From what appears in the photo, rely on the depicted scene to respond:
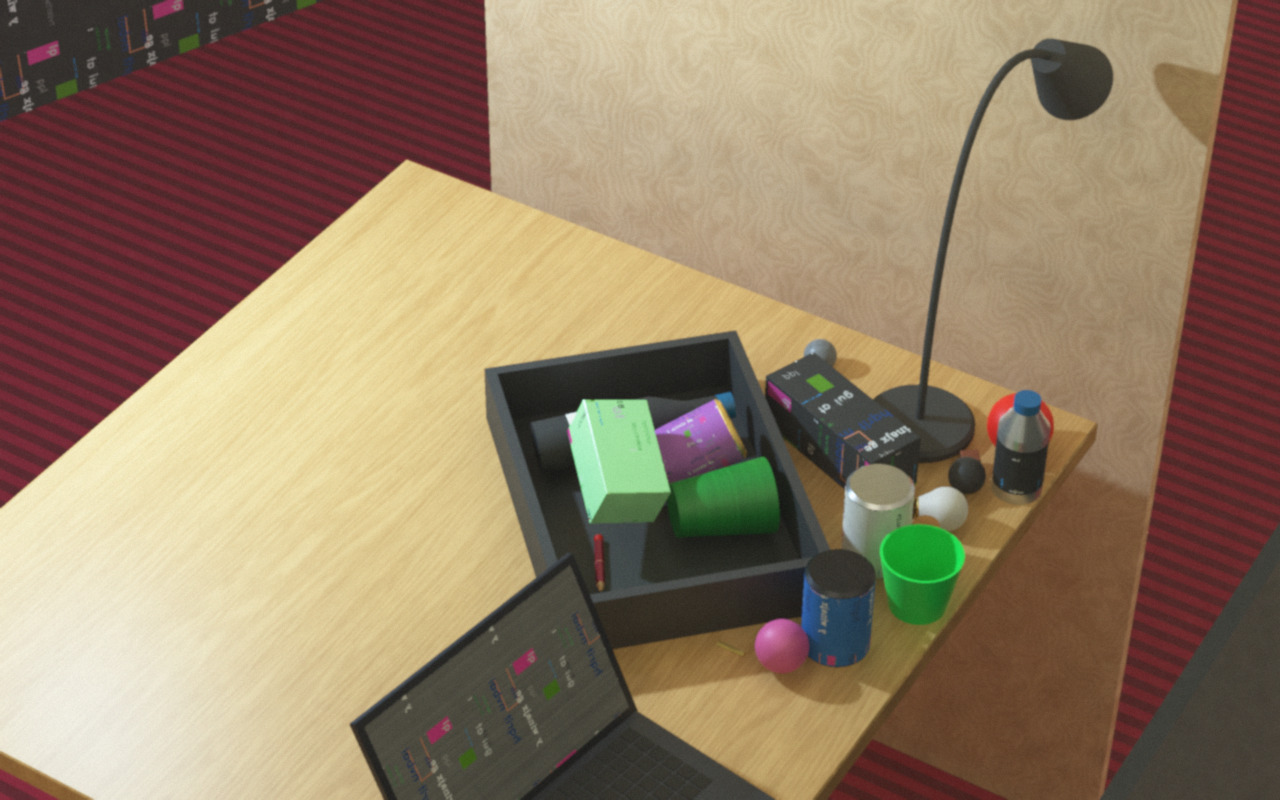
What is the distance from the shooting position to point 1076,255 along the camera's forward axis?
11.254ft

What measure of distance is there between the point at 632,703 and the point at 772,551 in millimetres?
291

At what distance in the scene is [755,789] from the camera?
9.307ft

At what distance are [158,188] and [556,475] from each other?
2.18 m

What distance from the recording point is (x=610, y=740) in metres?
2.89

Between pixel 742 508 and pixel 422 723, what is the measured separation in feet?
1.68

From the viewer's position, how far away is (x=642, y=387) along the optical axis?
3.30 m

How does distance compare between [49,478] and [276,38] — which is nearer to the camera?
[49,478]

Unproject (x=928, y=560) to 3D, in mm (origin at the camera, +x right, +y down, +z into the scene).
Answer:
(313, 174, 3057)

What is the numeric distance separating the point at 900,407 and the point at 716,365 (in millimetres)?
220

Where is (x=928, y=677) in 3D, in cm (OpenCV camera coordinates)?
(41.1, 39.5, 401.5)

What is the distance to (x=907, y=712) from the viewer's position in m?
4.08

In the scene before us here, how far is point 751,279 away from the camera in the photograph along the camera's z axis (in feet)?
12.31

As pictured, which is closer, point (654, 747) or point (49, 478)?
point (654, 747)

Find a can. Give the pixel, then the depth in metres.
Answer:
(838, 607), 2.919 metres

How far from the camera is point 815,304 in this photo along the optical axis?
3.72 metres

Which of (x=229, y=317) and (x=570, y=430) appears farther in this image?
(x=229, y=317)

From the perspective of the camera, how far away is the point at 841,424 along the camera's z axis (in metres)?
3.17
